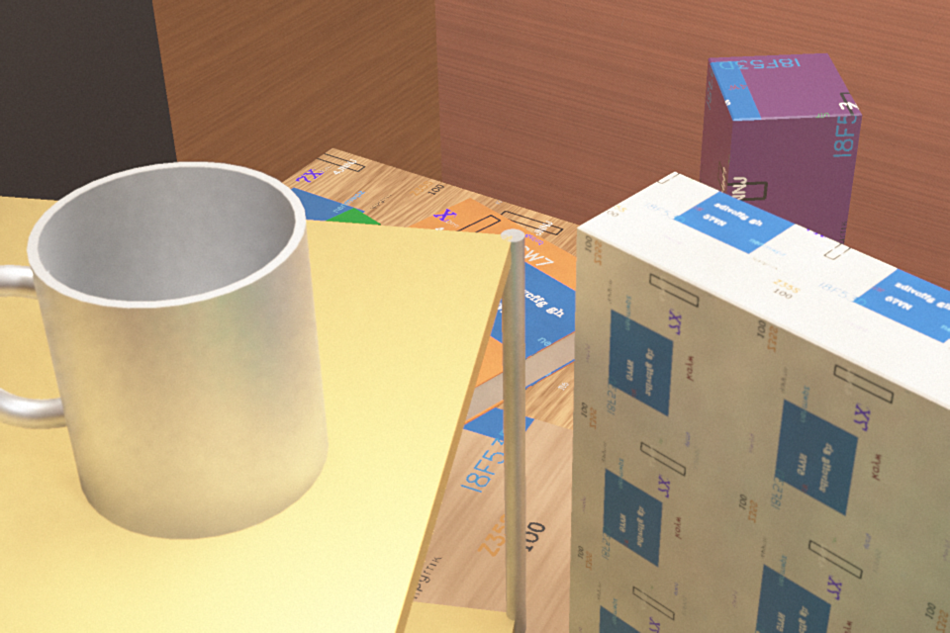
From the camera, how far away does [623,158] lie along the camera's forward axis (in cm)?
122.6

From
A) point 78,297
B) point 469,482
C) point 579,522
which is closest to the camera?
point 78,297

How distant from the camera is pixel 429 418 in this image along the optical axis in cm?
52.4

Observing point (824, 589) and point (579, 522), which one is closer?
point (824, 589)

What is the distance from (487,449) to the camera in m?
0.870

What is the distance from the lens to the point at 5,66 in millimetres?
1112

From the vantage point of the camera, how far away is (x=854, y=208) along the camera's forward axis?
112.9 centimetres

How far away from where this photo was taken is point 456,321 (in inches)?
22.50

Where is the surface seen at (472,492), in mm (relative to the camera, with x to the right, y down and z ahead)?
(-1, 98, 840)

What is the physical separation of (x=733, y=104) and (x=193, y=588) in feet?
1.438

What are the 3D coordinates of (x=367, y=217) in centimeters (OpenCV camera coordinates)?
(-7.6, -7.0, 105.5)

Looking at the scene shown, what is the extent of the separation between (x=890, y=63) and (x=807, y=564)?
0.627 meters

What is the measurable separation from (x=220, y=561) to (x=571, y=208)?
0.849 m

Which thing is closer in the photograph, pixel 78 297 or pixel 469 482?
pixel 78 297

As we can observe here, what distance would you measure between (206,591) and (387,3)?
2.995 meters

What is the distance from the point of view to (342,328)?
0.569 metres

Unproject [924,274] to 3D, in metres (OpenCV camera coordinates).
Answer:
(0.337, -0.032, 1.123)

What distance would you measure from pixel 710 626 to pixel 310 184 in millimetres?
635

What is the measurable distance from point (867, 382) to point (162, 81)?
0.915 meters

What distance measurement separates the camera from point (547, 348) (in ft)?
3.001

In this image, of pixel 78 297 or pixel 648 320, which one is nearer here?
pixel 78 297

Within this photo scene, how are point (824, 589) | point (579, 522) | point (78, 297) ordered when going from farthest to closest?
point (579, 522) > point (824, 589) > point (78, 297)

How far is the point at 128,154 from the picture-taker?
1252 mm
